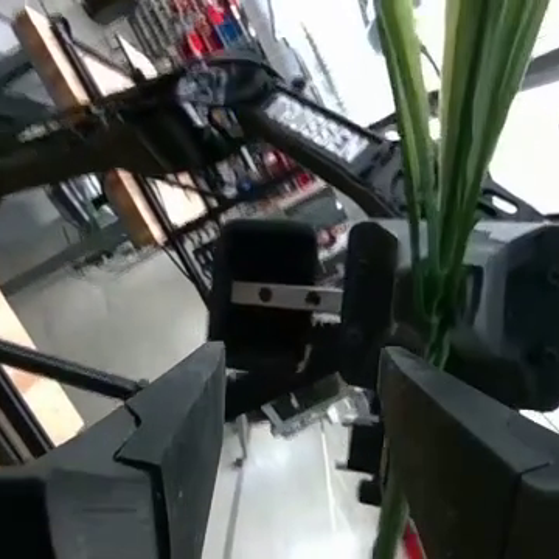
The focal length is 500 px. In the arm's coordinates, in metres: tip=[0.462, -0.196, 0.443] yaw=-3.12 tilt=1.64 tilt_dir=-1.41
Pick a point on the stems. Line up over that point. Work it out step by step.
Stems: at (440, 187)
Where the gripper would land: (310, 371)
Error right in the image ≈ -0.023 m (as if seen from straight overhead; perspective puts the point's pixel right of the landing spot)
Error up in the image ≈ 0.004 m
Image right, in the arm's axes = (cos(yaw), sin(yaw)) = (cos(-3.12), sin(-3.12)) = (-1.000, -0.022)
Image up, in the arm's axes = (-sin(yaw), cos(yaw)) = (0.022, -1.000)
Move = error right × image right + error up × image up = -0.023 × (-1.000, -0.022) + 0.004 × (0.022, -1.000) = (0.023, -0.003) m
Goal = tip + move = (0.462, -0.196) + (0.023, -0.003) = (0.485, -0.199) m
Length of the move = √(0.023² + (-0.003)²) = 0.023 m
Already lined up (within 0.02 m)? 0.023 ≥ 0.02, so no
